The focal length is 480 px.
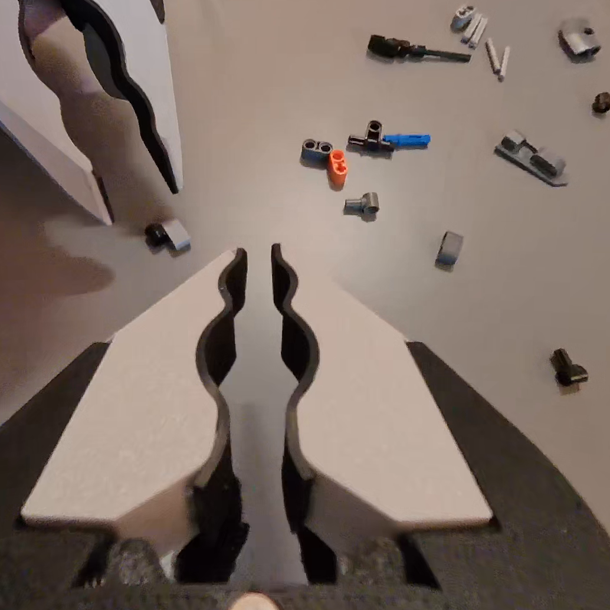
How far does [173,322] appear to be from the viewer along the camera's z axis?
9.7 centimetres

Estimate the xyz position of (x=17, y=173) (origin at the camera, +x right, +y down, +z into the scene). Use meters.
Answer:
(-0.144, -0.065, 0.221)

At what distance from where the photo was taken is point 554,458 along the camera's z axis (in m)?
0.199

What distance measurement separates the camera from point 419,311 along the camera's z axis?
21.8 centimetres

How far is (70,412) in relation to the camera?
75mm

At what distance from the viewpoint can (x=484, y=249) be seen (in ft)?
0.768

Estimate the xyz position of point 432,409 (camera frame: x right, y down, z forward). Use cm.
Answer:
(2.1, 1.8, 8.3)

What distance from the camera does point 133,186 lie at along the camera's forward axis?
0.227 metres

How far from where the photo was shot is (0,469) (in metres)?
0.065

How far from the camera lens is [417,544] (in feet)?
0.208

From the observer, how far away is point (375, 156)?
9.82 inches

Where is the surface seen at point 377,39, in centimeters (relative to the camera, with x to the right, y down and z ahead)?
(3.9, -14.9, 27.0)
